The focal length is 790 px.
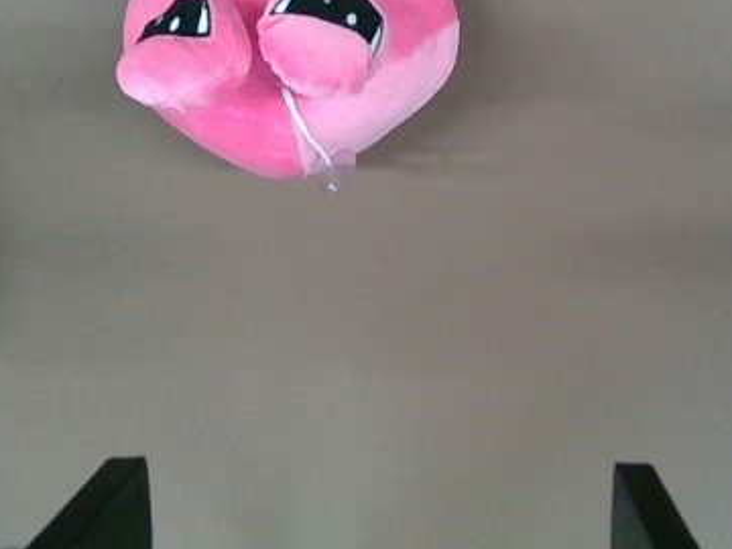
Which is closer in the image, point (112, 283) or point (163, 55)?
point (163, 55)

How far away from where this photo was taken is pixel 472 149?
0.537m

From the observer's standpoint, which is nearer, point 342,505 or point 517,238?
point 517,238

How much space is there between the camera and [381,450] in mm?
654

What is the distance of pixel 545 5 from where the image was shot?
489mm

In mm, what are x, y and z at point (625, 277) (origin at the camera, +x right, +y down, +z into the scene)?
(191, 2, 567)

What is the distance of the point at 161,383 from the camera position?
0.646 metres

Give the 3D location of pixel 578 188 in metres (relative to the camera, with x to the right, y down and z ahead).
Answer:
(0.150, -0.061, 0.541)

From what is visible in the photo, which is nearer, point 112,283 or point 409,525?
point 112,283

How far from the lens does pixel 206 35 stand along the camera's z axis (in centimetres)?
33.1

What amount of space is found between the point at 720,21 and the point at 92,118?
431 mm

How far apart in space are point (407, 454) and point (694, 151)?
0.327 m

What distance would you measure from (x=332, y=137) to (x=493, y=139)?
0.539 ft

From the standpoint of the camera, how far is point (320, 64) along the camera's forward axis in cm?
32.6

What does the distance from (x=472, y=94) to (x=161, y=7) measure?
21.5cm

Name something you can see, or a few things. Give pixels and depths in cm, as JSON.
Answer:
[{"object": "toy", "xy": [285, 39], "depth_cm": 32.8}]

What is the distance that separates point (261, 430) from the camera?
2.155ft

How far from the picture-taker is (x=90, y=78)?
54.4 cm
